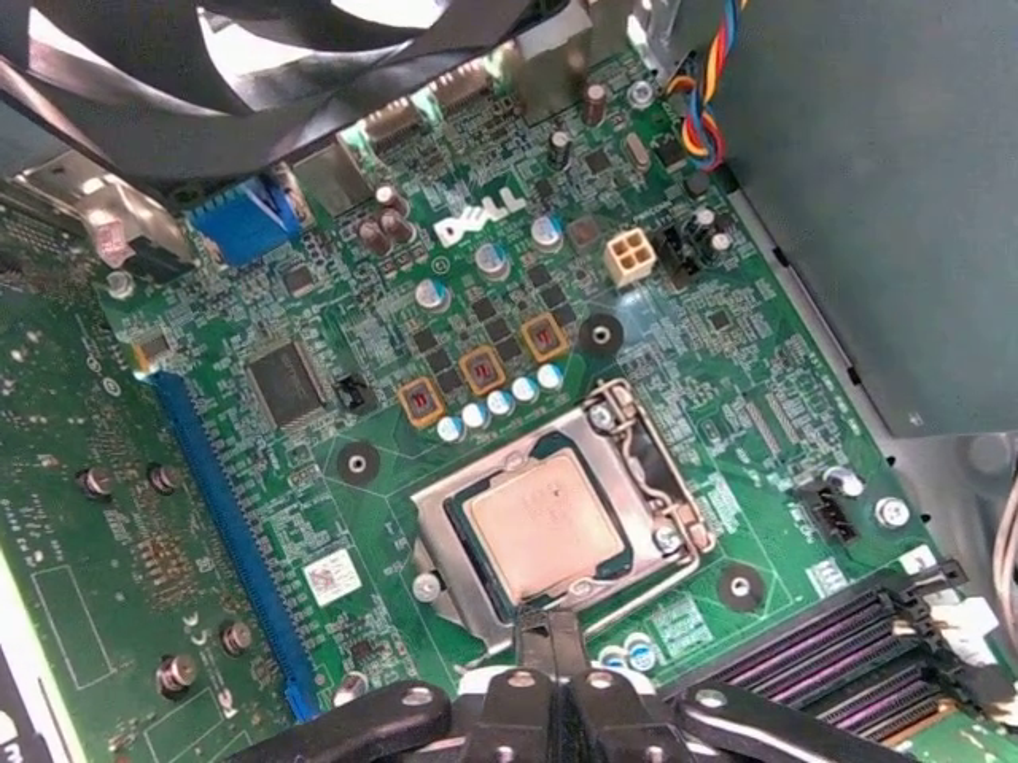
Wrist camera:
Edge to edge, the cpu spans 32 millimetres.
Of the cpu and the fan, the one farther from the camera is the cpu.
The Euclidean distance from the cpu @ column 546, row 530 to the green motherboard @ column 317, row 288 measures 94 millimetres.
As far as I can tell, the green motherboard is 180 millimetres from the camera.
